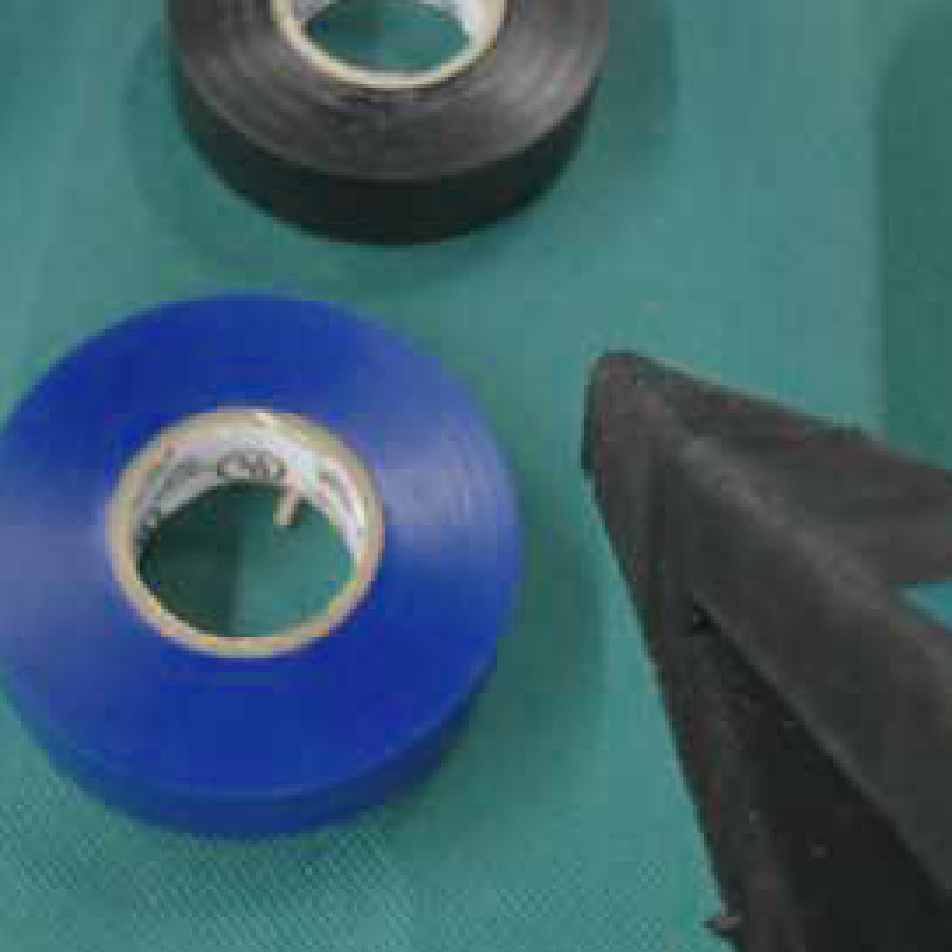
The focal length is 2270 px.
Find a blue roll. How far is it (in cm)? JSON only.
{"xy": [194, 729], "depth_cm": 29.1}
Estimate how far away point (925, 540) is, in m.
0.108
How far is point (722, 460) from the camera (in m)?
0.125
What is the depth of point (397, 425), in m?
0.315
